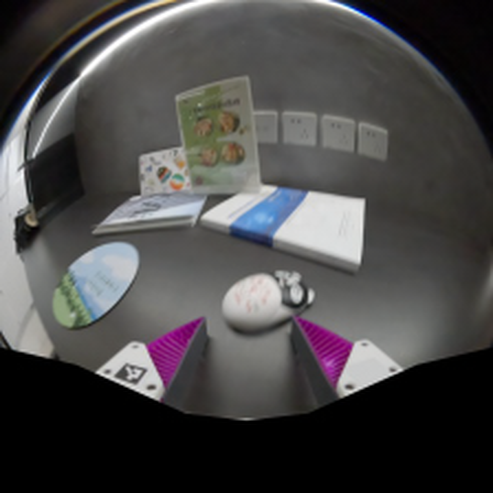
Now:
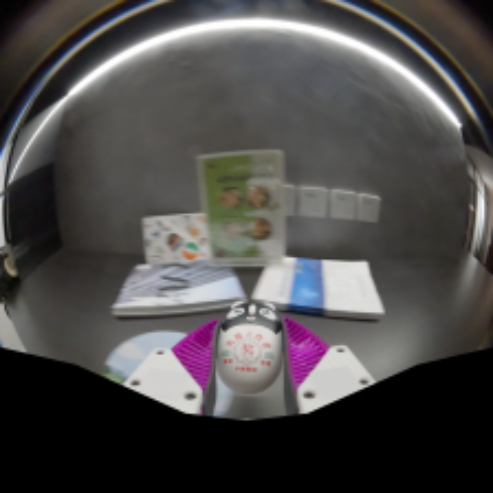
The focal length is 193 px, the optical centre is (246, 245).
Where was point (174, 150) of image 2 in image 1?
[165, 96]
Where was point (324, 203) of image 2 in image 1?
[313, 130]
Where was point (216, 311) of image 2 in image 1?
[170, 229]
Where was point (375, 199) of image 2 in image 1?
[380, 131]
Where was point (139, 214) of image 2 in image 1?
[138, 154]
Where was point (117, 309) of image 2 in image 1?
[96, 228]
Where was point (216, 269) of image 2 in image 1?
[192, 196]
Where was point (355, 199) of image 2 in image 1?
[354, 128]
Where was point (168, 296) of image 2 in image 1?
[137, 216]
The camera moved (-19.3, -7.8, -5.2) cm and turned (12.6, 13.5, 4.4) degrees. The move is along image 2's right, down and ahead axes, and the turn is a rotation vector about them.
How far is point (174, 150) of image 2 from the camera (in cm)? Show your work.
Match in image 1: (165, 96)
Lens distortion: too large to triangulate
Depth ≈ 51.4 cm
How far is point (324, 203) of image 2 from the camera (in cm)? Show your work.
Match in image 1: (313, 130)
Lens distortion: too large to triangulate
Depth ≈ 54.7 cm
